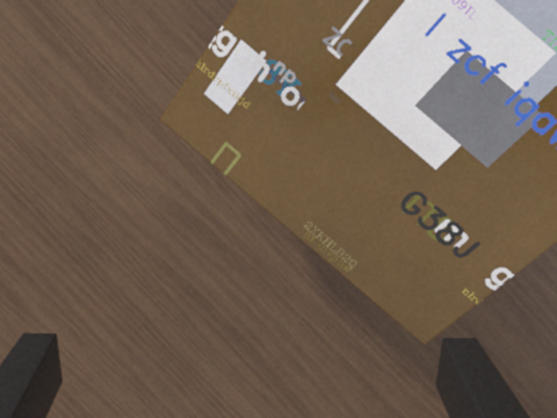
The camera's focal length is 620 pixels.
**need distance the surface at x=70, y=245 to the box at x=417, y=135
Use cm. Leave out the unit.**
22.5

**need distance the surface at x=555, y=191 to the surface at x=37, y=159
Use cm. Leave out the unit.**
25.7

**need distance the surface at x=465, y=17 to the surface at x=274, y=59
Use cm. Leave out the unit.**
6.1

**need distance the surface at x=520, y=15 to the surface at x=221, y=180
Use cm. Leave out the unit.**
16.2

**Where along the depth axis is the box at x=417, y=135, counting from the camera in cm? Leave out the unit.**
20.2

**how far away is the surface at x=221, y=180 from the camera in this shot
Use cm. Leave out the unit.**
30.2

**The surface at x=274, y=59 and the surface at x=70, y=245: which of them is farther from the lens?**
surface at x=70, y=245

